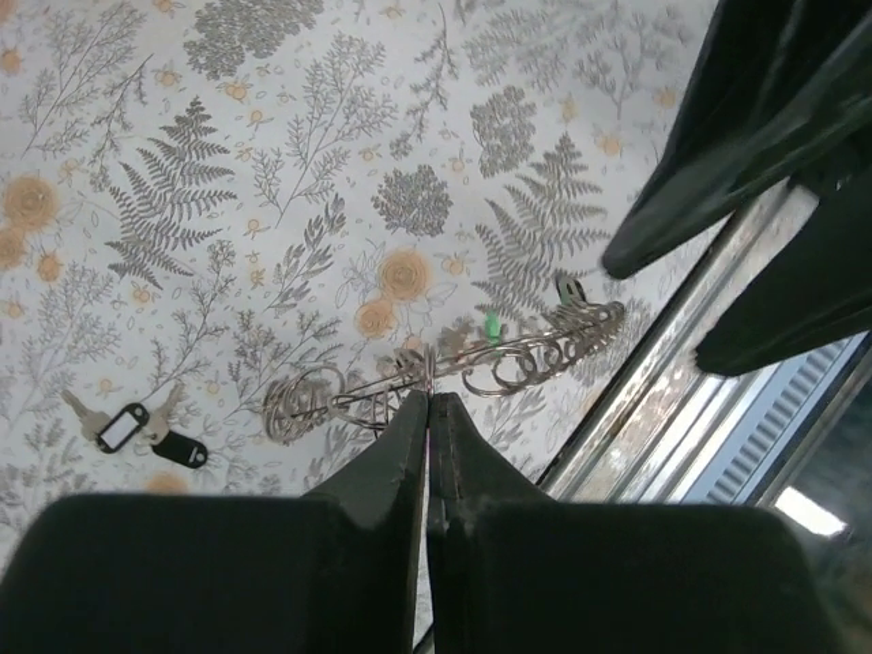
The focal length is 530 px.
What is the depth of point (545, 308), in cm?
41.7
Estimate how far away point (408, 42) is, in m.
0.422
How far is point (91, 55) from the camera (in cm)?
42.9
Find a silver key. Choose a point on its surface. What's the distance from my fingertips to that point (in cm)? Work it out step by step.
Where the fingertips would meet: at (426, 401), depth ≈ 14.9 cm
Silver key: at (96, 421), depth ≈ 42.3 cm
Forward = object depth - fingertip depth = 42.3 - 14.9 = 27.4 cm
Right of the fingertips ≈ -27.4 cm
Down from the fingertips ≈ 5.2 cm
Straight-line distance = √(forward² + right² + down²) = √(27.4² + (-27.4)² + 5.2²) = 39.1 cm
